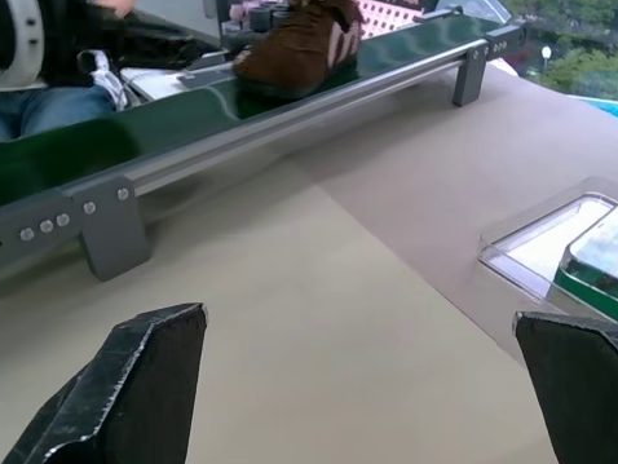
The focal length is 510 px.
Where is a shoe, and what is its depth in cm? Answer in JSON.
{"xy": [298, 42], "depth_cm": 40.4}
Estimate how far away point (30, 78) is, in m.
0.303
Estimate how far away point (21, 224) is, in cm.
27.1
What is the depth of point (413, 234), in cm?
41.8
